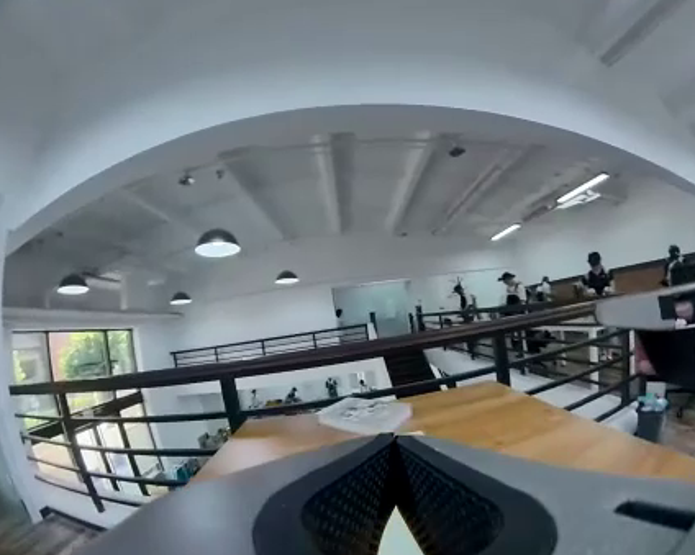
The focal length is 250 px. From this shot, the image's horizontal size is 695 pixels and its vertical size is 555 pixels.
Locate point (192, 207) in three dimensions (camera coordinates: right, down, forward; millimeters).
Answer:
(-2904, -1360, 4437)

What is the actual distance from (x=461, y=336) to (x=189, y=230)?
19.339 ft

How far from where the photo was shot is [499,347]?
1.021m

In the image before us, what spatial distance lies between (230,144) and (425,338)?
147.0 centimetres

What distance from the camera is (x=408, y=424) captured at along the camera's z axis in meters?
0.643

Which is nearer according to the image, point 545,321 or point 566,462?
point 566,462

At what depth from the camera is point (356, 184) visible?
4890mm

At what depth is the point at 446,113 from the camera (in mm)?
1218

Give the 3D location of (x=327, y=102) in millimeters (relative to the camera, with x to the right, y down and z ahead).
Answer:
(-131, -897, 1182)

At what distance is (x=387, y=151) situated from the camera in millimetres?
3887

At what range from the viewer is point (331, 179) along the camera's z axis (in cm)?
451.5

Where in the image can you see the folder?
[400,549]

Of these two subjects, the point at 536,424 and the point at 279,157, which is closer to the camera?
the point at 536,424

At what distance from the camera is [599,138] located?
117.0 centimetres

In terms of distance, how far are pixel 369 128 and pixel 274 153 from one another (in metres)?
2.792

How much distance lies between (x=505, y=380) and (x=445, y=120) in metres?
1.472

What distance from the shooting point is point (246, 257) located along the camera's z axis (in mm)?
7058

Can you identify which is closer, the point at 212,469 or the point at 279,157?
the point at 212,469
